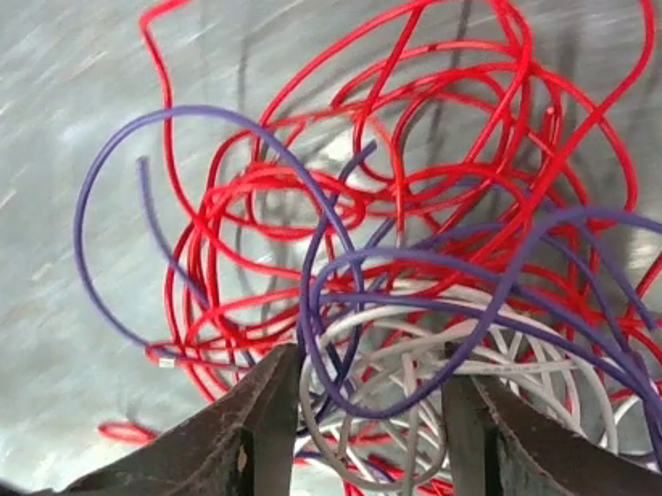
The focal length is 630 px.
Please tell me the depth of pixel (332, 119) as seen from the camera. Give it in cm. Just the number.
17

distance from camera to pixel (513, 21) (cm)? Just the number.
15

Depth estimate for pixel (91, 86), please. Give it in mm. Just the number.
193

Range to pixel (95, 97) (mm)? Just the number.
193

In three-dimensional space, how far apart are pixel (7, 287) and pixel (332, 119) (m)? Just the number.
0.13

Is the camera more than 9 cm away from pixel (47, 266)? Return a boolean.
True

